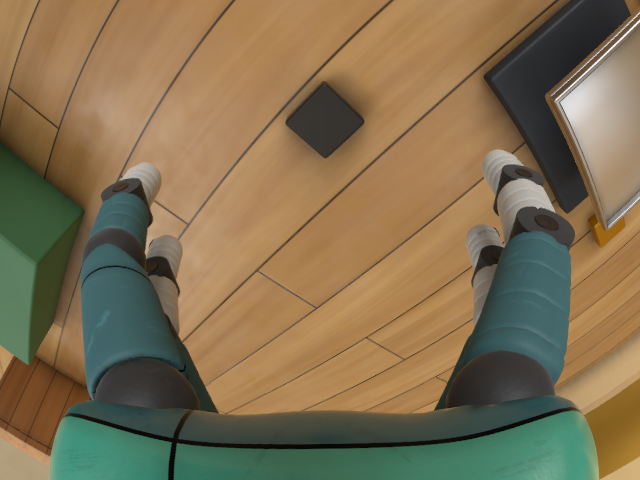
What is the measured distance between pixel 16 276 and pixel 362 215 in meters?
0.368

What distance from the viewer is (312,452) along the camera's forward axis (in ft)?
0.095

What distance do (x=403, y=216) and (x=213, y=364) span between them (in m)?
0.368

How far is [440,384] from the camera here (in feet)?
1.714

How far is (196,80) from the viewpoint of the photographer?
0.239 metres

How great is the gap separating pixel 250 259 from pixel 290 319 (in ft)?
0.345

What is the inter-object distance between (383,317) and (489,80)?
298mm

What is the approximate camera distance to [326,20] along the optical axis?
21.4 cm

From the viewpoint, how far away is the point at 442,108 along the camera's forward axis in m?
0.254

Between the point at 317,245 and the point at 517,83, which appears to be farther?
the point at 317,245

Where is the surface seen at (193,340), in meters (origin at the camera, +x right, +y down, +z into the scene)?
(-0.183, 0.146, 0.441)

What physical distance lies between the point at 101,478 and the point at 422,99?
0.290 metres

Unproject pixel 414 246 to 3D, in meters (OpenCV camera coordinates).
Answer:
(0.100, 0.007, 0.341)

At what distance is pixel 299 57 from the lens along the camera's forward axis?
23.2cm

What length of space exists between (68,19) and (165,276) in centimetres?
27.9

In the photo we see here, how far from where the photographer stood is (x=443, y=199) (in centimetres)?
30.7

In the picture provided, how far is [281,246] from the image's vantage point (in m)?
0.340

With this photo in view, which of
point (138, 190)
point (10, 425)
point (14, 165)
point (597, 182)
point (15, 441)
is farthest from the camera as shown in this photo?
point (15, 441)

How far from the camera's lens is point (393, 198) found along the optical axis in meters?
0.307

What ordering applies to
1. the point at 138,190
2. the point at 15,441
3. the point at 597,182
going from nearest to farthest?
the point at 138,190
the point at 597,182
the point at 15,441

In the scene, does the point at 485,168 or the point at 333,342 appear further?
the point at 333,342

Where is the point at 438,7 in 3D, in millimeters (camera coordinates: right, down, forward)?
(93, -182, 203)

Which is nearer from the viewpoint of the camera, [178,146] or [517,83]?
[517,83]
